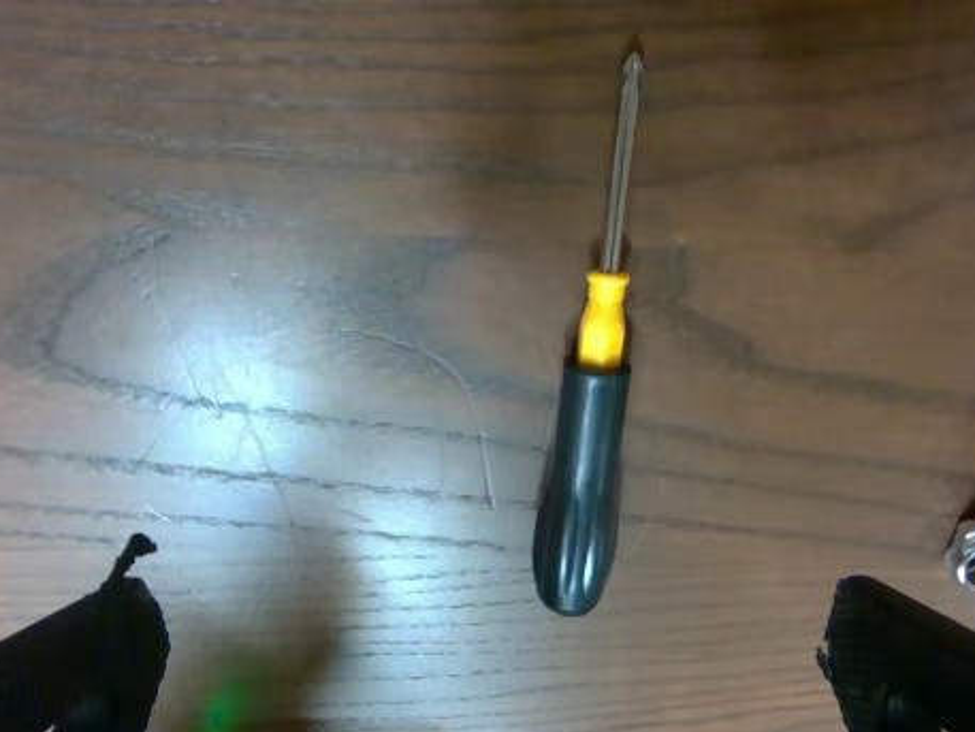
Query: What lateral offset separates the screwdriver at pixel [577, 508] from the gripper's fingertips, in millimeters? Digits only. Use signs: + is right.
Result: +23
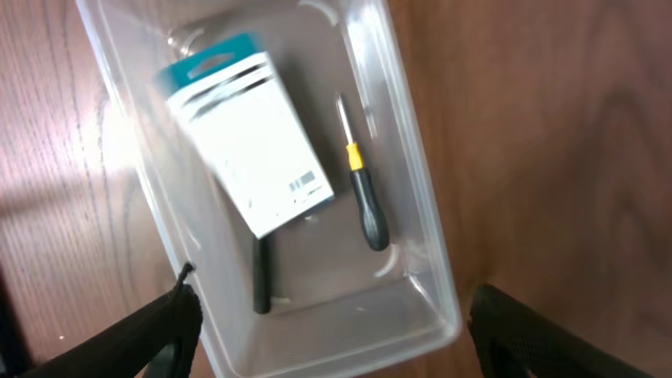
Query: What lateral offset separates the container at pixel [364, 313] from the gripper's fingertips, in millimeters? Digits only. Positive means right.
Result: +31
